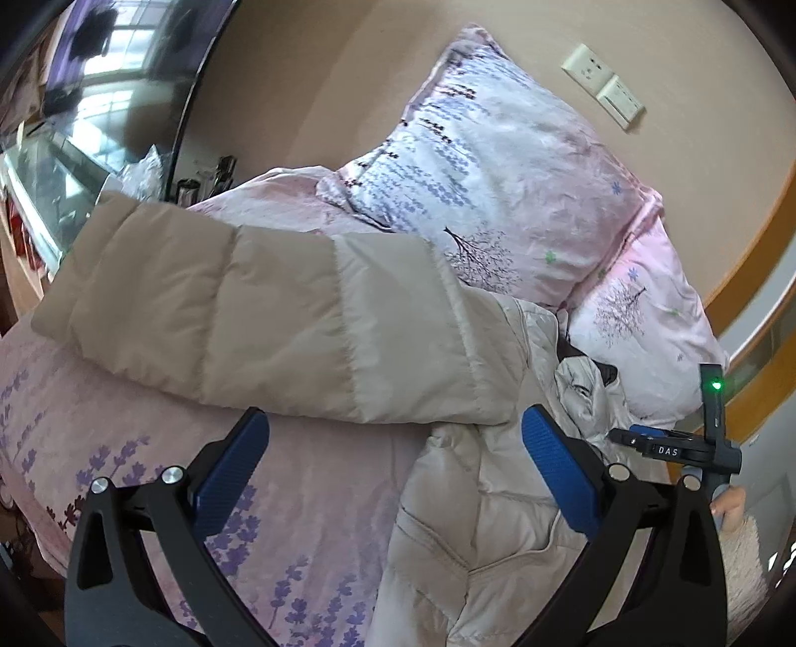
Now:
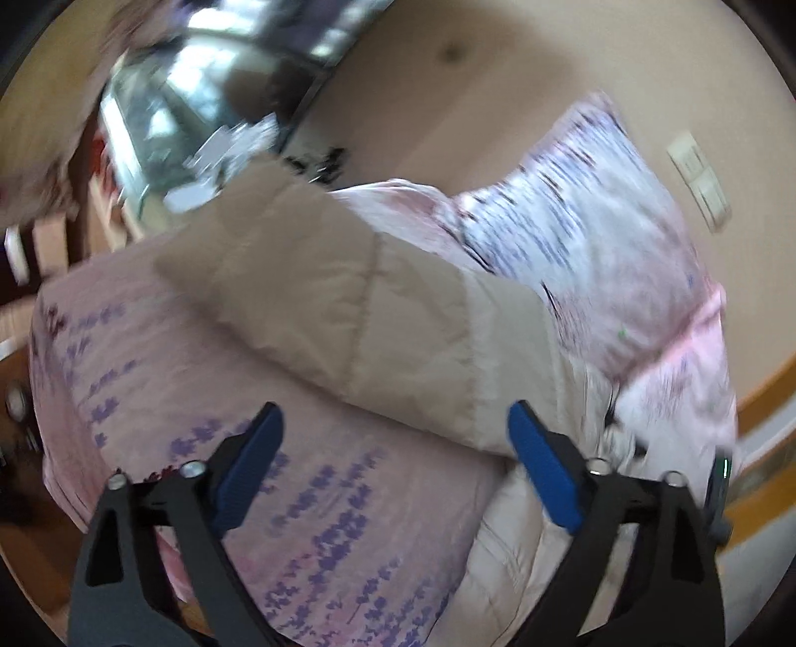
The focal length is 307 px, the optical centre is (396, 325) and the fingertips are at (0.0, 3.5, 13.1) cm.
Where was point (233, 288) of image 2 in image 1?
[83, 325]
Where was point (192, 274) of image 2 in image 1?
[56, 324]
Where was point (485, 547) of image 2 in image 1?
[402, 530]
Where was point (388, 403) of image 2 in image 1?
[243, 395]
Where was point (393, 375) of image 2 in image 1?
[243, 366]
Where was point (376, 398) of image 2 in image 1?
[230, 393]
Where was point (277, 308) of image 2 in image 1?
[125, 332]
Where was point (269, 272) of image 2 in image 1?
[115, 301]
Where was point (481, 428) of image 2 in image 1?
[363, 399]
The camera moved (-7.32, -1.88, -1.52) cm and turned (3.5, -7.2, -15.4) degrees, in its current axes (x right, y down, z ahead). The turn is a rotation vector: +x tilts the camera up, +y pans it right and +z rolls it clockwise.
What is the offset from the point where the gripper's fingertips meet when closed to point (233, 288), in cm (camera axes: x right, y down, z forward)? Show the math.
In image 1: (83, 325)
Lens distortion: too large to triangulate
Estimated depth ≈ 14.8 cm
Right of the camera ≈ -8.8 cm
Down from the camera ≈ -2.0 cm
Offset = (right, down, depth) - fingertips = (-8.8, -2.0, 14.8) - (0.0, 3.5, 13.1) = (-8.8, -5.5, 1.7) cm
Between the fingers? no
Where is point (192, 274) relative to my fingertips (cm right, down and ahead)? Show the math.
In image 1: (56, 324)
Lens distortion: too large to triangulate
Estimated depth ≈ 13.5 cm
Right of the camera ≈ -10.8 cm
Down from the camera ≈ -2.7 cm
Offset = (right, down, depth) - fingertips = (-10.8, -2.7, 13.5) - (0.0, 3.5, 13.1) = (-10.8, -6.2, 0.4) cm
Between the fingers? no
